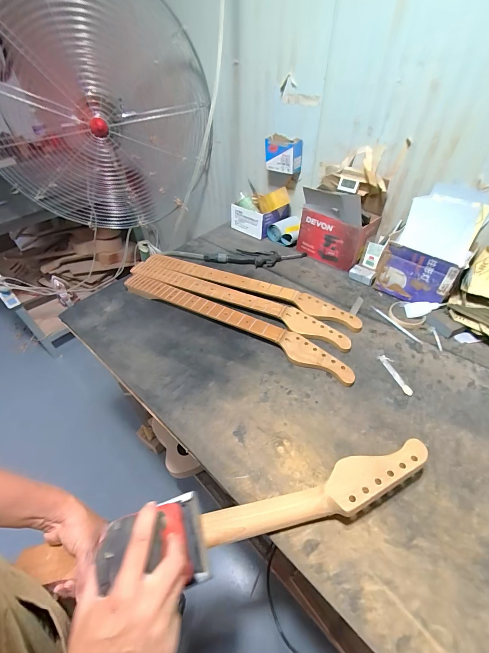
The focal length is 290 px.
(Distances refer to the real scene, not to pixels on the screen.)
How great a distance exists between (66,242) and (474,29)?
1.995m

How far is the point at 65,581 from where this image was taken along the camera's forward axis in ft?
1.320

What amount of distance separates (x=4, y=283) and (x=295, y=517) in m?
1.480

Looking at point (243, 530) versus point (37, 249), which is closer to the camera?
point (243, 530)

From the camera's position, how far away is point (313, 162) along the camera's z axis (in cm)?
90.1

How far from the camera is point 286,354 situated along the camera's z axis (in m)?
0.651

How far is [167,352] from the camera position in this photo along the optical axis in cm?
66.8

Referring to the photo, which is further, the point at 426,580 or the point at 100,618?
the point at 426,580

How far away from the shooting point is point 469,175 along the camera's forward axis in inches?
27.17

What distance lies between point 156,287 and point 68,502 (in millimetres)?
520

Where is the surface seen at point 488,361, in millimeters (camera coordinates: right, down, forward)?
(538, 78, 639)

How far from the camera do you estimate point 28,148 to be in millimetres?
1494

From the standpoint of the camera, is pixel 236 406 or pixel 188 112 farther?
pixel 188 112

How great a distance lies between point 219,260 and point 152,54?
59.6cm

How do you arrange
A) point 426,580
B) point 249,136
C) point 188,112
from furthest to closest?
point 249,136, point 188,112, point 426,580

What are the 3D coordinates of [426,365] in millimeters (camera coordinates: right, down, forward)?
(397, 84, 629)

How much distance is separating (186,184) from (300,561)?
1.302 metres

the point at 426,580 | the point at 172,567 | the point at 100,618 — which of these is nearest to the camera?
the point at 100,618

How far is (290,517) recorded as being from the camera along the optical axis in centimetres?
42.5

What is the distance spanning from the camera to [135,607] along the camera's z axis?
0.268 metres

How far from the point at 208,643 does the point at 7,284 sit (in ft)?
5.066

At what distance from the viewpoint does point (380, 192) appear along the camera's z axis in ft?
2.559

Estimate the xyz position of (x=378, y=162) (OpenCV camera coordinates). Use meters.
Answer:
(0.366, -0.448, 0.789)
